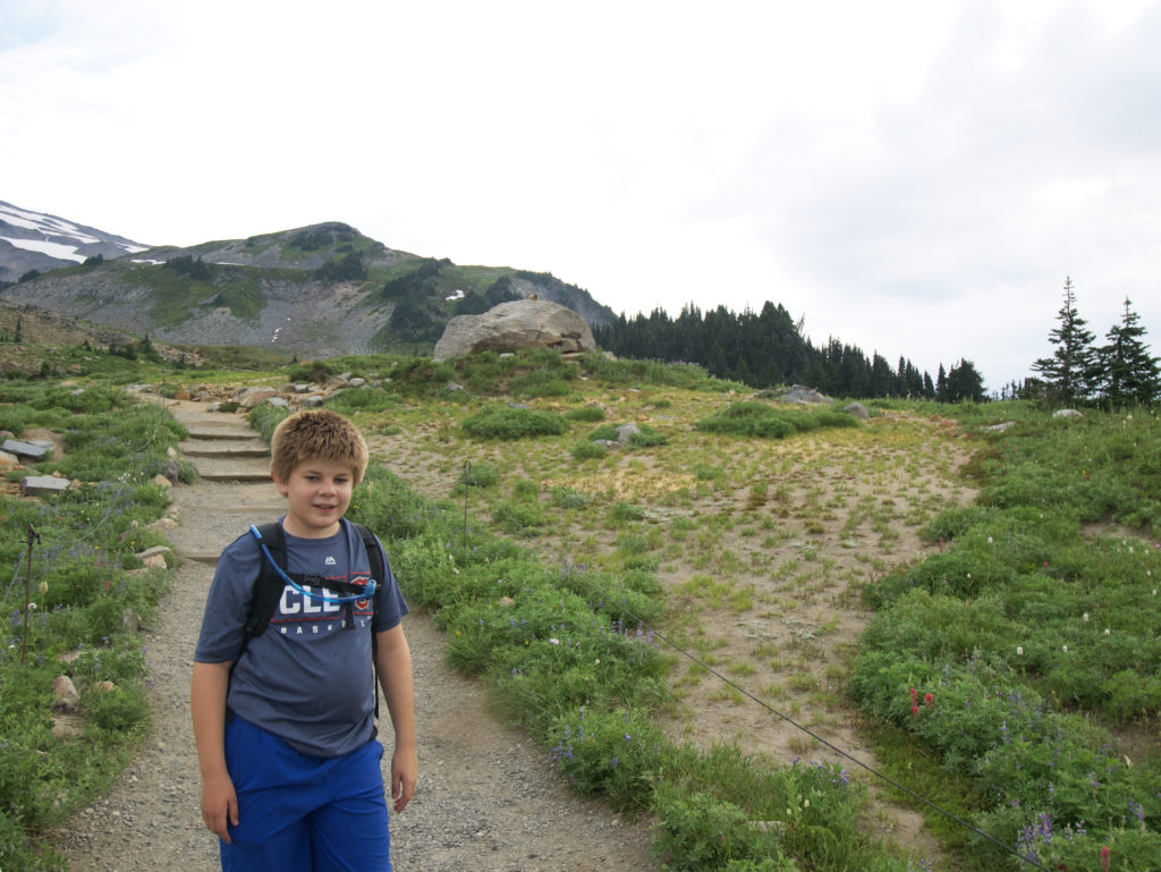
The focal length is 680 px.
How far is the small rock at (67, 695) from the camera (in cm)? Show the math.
Edges: (65, 675), (65, 711)
True span ≈ 25.7 cm
Span in the image = 711 − 675 = 36 px
Depth = focal length × true span ÷ span in the image = 680 × 25.7 ÷ 36 = 485.4 cm
